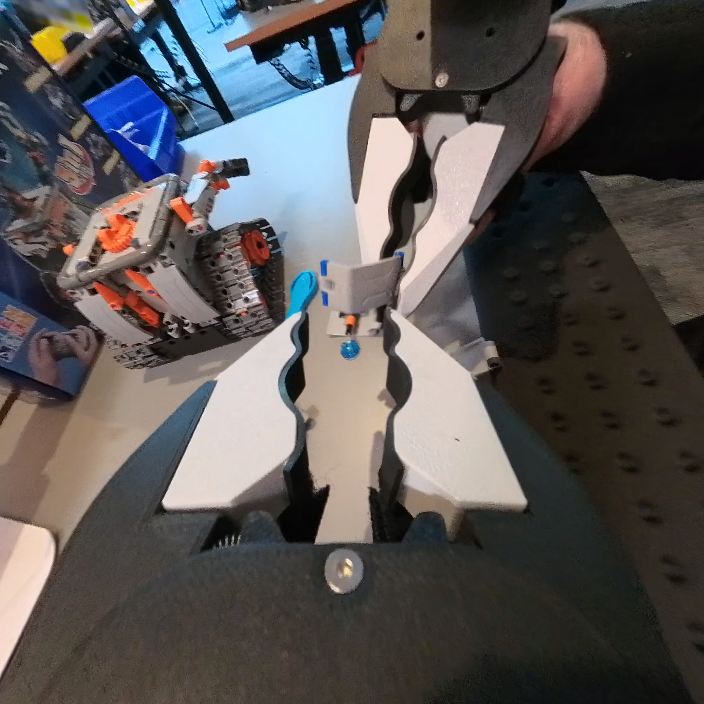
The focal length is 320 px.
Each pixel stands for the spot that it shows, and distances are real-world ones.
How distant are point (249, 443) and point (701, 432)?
20.9cm

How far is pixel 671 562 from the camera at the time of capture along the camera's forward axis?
0.458ft

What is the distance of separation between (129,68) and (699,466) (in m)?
3.31

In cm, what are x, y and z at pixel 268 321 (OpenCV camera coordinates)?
(-7.1, -2.6, 27.1)

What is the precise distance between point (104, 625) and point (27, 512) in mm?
356

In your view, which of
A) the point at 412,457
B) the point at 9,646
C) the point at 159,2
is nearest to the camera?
the point at 412,457

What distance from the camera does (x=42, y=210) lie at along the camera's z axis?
0.32m

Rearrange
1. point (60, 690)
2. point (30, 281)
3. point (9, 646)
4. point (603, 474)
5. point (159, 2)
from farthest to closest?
point (159, 2), point (30, 281), point (9, 646), point (603, 474), point (60, 690)

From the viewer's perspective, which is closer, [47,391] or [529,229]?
[529,229]

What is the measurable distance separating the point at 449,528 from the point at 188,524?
50 millimetres

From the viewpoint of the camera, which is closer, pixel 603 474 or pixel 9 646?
pixel 603 474

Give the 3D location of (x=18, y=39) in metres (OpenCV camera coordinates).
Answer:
(-0.335, -0.313, 0.313)

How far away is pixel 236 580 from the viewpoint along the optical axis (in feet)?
0.16

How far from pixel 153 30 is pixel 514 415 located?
12.034 feet

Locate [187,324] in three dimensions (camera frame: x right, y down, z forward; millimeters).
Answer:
(-142, -24, 275)

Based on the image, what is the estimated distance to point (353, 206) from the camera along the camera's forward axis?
0.35 m

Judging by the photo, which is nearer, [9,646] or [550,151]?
[550,151]

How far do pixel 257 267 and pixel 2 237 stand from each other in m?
0.22

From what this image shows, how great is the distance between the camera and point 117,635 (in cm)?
4.3

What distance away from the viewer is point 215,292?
0.863 feet

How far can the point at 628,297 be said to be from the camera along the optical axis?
0.20 m

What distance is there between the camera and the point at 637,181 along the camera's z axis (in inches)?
45.37

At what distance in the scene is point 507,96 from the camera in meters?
0.14
